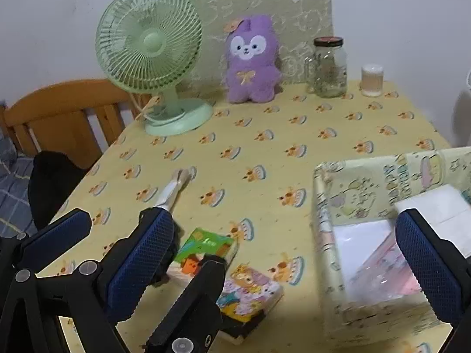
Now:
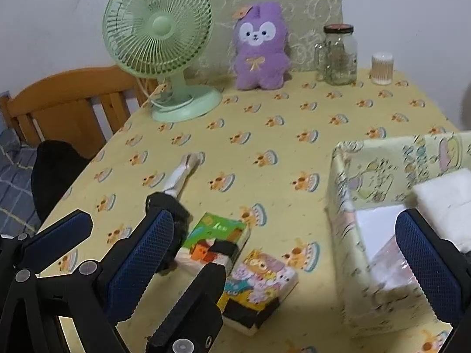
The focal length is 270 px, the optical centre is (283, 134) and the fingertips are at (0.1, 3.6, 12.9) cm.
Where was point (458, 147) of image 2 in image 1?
[441, 164]
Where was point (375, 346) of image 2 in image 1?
out of view
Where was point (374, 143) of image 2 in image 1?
[355, 162]
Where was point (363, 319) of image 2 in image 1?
[338, 332]
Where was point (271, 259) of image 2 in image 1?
[257, 274]
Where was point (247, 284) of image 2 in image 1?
[234, 297]
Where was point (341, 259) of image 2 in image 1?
[320, 276]
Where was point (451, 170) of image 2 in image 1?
[434, 186]
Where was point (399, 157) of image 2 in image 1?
[380, 176]
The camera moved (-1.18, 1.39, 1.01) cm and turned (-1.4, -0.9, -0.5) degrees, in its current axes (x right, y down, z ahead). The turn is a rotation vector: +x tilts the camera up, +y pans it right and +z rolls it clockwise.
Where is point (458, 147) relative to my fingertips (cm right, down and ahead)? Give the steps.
Same point in image 1: (441, 164)
Lens distortion: too large to triangulate
Depth by eye ≈ 24.4 cm
Right of the camera ≈ 18.7 cm
Down from the camera ≈ 1.4 cm
From the fingertips = (right, down, depth) − fingertips = (18.7, 1.4, 24.4) − (0.1, 3.6, 12.9) = (18.6, -2.2, 11.5) cm
Is that point where the fingertips would close? no
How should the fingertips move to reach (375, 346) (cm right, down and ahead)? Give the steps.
Same point in image 1: out of view, so can't triangulate
Depth by eye ≈ 16.1 cm
Right of the camera ≈ 7.6 cm
Down from the camera ≈ 17.5 cm
From the fingertips = (right, down, depth) − fingertips = (7.6, 17.5, 16.1) − (0.1, 3.6, 12.9) = (7.5, 13.9, 3.2) cm
Is that point where the fingertips would close? no
